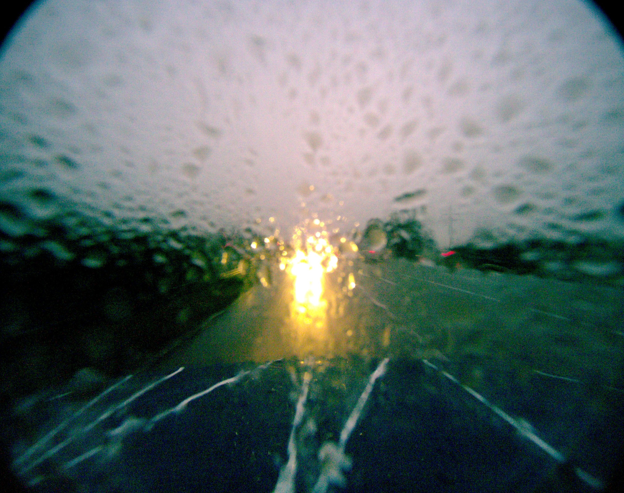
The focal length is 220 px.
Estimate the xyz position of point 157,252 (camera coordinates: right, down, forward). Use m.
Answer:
(-7.54, 0.20, 10.64)

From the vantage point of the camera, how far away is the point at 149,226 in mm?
11113

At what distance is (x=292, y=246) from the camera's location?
39.0 m

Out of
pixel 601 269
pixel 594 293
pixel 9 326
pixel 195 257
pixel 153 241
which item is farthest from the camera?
pixel 601 269

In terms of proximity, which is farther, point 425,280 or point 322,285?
point 425,280

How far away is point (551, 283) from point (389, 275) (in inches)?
254

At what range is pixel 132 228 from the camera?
9571mm

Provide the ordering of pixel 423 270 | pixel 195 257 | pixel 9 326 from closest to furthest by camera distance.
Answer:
pixel 9 326
pixel 195 257
pixel 423 270

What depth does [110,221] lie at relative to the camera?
8296 millimetres

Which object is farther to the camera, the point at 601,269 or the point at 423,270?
the point at 601,269

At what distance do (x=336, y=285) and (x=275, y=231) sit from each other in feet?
98.6

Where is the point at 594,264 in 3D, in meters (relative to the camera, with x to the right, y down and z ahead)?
(25.75, 1.42, 20.07)

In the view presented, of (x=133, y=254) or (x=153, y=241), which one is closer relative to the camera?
(x=133, y=254)

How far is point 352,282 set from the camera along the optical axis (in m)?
10.6

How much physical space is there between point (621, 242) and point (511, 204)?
3573 cm

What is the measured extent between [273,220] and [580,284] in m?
35.0

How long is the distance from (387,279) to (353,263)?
1116cm

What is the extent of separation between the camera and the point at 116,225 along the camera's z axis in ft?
28.4

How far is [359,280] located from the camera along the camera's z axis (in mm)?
11086

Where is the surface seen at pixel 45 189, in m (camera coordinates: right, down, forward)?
(-12.99, -2.88, 10.65)

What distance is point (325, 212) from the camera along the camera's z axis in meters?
37.3

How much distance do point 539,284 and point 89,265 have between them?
54.7ft

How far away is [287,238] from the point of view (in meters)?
38.8
